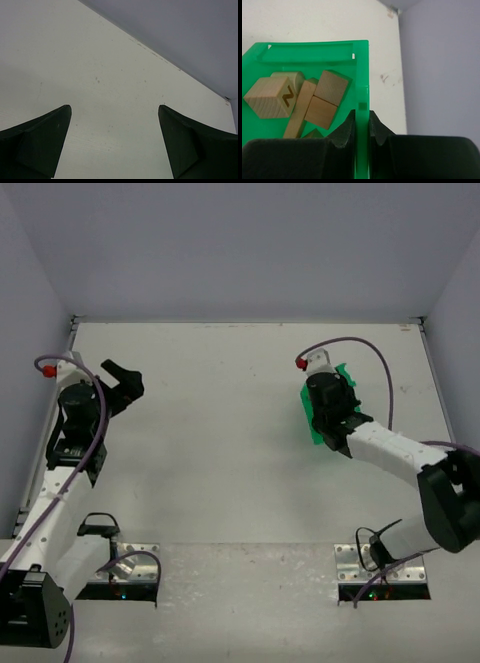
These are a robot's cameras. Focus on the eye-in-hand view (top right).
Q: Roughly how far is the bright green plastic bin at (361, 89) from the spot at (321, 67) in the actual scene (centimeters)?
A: 8.7
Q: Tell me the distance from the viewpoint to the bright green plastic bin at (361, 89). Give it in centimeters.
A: 11.7
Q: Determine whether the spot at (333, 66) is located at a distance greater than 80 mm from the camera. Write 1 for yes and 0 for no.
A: 1
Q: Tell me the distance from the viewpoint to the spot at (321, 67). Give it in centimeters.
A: 18.2
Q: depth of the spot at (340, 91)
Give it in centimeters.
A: 16.0
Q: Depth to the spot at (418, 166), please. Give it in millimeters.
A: 31
